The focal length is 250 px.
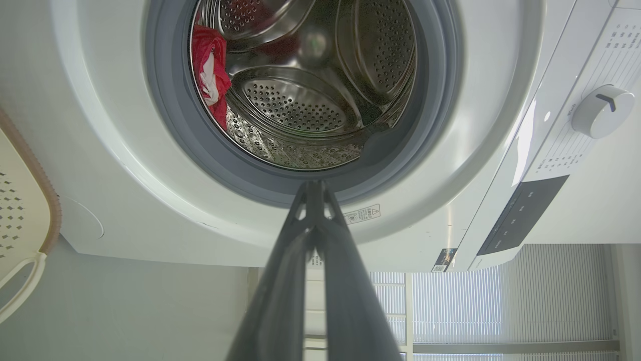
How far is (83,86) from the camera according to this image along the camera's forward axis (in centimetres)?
26.9

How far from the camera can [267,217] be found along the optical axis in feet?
1.275

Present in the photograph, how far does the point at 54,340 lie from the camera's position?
42.7 cm

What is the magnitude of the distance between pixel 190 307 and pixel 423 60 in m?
1.063

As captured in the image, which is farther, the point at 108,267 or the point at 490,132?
the point at 108,267

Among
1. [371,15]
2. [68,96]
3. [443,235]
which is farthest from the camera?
[371,15]

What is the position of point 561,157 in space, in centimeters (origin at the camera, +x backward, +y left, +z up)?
(-30.0, -30.7, 1.8)

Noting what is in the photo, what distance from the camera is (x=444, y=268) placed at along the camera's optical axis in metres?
0.415

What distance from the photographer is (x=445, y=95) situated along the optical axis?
10.57 inches

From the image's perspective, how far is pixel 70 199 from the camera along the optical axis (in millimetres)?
364

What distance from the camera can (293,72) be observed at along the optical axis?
0.672m

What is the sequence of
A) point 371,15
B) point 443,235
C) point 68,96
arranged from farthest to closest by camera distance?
point 371,15 > point 443,235 > point 68,96

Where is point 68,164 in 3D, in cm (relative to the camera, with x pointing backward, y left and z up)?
(-32.4, 34.5, 1.1)

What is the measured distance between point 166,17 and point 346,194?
0.950ft

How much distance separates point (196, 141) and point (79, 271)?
17.77 inches

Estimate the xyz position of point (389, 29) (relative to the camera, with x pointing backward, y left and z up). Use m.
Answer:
(-0.562, -0.163, 0.329)

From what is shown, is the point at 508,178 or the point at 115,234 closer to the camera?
the point at 508,178

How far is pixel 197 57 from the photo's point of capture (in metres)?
0.353

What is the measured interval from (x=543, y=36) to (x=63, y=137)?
0.550 metres

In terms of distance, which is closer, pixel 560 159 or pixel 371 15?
pixel 560 159

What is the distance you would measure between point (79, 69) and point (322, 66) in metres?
0.514

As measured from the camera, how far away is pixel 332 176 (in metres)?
0.387

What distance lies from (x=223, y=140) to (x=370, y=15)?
1.451 ft
